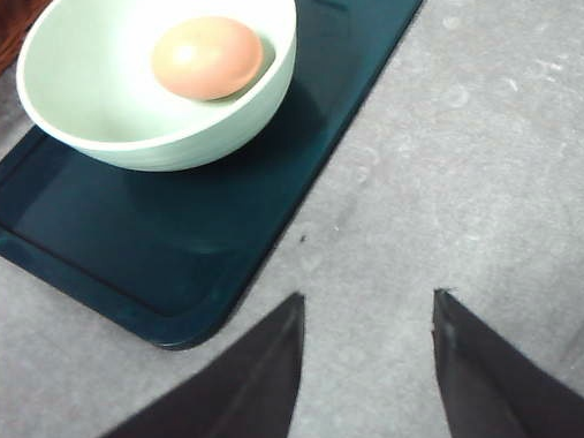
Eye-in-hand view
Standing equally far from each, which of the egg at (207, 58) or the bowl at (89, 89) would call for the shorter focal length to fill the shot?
the bowl
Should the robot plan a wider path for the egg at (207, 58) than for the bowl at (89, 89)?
no
